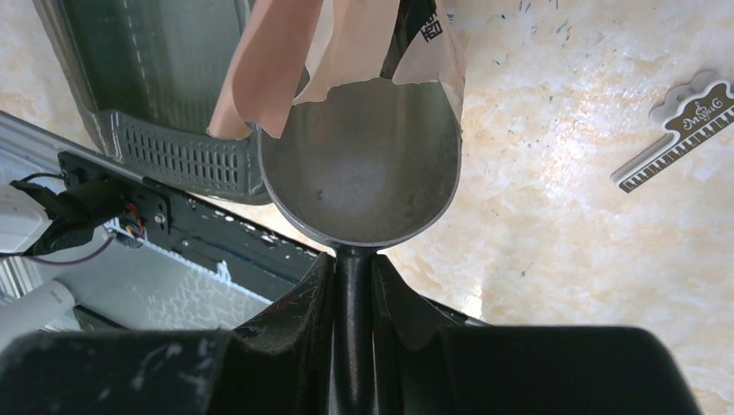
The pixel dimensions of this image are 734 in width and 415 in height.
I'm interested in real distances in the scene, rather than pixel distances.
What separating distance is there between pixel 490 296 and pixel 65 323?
92.2 cm

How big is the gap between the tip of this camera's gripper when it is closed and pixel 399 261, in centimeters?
29.9

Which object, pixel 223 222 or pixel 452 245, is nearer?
pixel 452 245

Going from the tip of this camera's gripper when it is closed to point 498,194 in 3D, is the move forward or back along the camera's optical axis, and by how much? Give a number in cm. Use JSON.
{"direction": "forward", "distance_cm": 21.4}

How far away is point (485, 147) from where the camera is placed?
0.346 metres

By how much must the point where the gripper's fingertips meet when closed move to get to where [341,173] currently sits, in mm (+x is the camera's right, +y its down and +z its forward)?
(-7, -36, 9)

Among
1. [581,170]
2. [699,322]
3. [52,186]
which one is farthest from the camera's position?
[52,186]

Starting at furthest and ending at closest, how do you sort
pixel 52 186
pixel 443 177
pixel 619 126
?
pixel 52 186
pixel 619 126
pixel 443 177

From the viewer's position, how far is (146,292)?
0.658 meters

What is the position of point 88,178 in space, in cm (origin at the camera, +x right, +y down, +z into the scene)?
(-41.7, -4.7, 55.3)

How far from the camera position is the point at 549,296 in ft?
1.301

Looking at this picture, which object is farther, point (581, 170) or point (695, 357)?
point (695, 357)

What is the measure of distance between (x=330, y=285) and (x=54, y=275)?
2.946 feet

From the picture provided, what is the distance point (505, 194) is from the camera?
361 millimetres

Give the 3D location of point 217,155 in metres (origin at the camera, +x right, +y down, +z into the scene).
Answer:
(-0.146, -0.053, 0.363)

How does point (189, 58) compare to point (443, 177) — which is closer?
point (443, 177)

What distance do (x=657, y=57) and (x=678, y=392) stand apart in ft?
1.086

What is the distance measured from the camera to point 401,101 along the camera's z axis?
167 mm

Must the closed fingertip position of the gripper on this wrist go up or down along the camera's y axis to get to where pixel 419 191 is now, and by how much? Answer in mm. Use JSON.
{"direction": "up", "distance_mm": 28}

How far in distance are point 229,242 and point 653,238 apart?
1.611ft

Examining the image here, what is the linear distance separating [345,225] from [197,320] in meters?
0.604

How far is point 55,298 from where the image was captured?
2.402ft

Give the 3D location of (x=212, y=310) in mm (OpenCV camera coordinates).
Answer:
(-256, 167, 616)

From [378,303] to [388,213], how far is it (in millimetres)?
60

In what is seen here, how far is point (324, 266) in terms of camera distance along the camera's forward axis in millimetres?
123

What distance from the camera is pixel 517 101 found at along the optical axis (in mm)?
318

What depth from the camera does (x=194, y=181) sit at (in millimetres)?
384
